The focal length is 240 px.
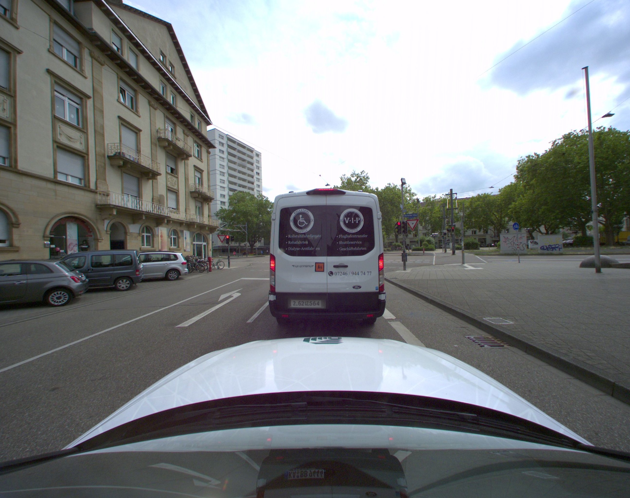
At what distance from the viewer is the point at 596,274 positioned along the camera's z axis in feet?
27.7

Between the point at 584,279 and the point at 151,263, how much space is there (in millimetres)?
18476

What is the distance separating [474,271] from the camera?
38.6ft

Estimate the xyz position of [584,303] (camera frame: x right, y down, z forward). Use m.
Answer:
(5.57, 1.17, 4.96)

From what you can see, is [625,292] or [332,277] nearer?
[332,277]

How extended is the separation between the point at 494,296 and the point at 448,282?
2.57m

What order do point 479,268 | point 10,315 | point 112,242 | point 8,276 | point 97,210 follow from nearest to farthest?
1. point 10,315
2. point 8,276
3. point 479,268
4. point 97,210
5. point 112,242

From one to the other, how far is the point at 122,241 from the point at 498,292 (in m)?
22.7

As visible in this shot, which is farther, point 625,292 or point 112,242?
point 112,242

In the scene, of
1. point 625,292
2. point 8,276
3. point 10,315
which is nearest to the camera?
point 625,292

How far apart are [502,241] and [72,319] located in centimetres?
3097

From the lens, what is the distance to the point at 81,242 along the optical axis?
16046 millimetres

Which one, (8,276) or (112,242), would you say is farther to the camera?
(112,242)

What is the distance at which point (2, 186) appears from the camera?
35.6 feet

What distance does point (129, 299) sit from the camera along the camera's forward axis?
345 inches

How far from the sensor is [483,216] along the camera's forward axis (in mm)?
70668

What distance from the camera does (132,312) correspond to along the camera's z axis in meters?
6.64

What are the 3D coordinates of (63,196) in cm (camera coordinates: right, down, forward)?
(-1457, -287, 1344)

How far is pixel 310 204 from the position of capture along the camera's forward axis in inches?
158

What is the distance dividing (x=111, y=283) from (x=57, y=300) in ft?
6.21

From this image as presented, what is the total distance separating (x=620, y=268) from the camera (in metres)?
10.1

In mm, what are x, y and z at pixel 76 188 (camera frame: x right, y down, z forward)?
(-14530, -3486, 14099)

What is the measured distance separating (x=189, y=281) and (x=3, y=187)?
29.2 ft
